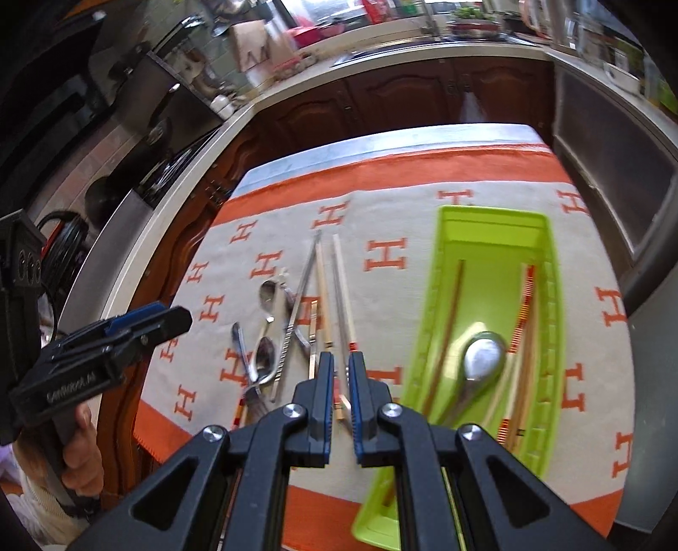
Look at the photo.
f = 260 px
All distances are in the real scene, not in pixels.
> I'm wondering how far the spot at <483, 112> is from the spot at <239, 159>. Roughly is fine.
0.84 meters or so.
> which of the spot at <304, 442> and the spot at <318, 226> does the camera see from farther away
The spot at <318, 226>, by depth.
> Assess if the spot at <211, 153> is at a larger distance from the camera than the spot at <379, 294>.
Yes.
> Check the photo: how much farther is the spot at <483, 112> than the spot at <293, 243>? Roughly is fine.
I'd say 0.30 meters.
